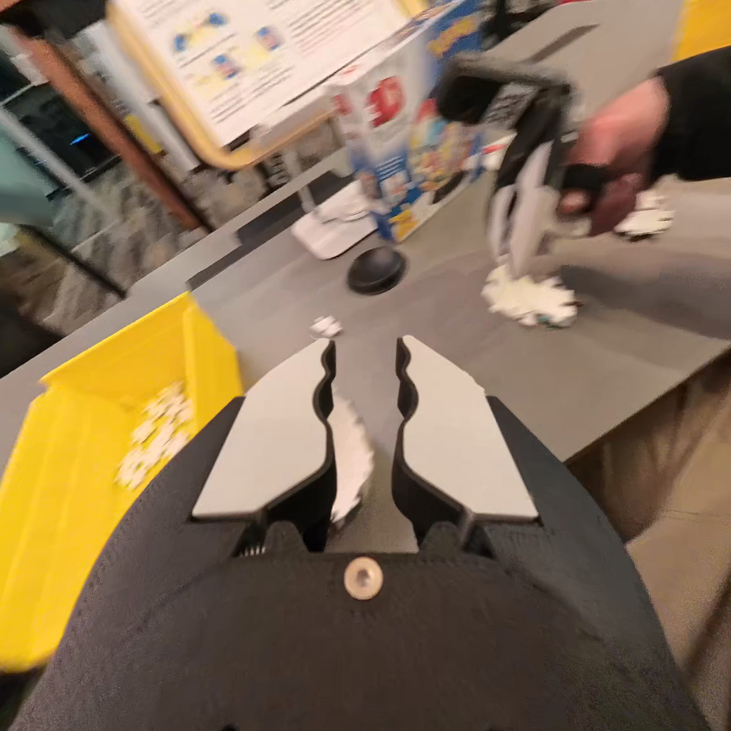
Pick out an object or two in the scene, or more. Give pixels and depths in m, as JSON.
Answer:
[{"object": "colourful box", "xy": [415, 158], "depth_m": 0.390}, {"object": "printed sheet", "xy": [257, 59], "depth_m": 0.374}]

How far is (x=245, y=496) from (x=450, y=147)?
19.39 inches

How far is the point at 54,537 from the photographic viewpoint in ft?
0.98

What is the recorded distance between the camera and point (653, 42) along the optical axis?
1.657 ft

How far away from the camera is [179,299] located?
0.37m

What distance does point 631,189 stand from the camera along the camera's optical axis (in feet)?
0.81

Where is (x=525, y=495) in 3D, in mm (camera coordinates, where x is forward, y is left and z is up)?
(65, -34, -28)

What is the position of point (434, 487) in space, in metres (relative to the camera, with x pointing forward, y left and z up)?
(0.067, -0.015, -0.027)

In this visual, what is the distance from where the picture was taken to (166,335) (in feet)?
1.31

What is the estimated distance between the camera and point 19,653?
24.1 cm

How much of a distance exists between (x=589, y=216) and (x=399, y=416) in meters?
0.24

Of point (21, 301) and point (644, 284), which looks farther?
point (21, 301)

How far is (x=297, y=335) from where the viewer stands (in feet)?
1.38

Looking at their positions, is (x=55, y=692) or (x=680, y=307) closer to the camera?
(x=55, y=692)

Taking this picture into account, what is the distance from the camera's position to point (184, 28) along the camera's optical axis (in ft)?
1.19

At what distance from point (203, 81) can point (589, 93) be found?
575mm

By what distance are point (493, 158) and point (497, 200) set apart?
275 millimetres

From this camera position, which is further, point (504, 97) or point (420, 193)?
point (420, 193)
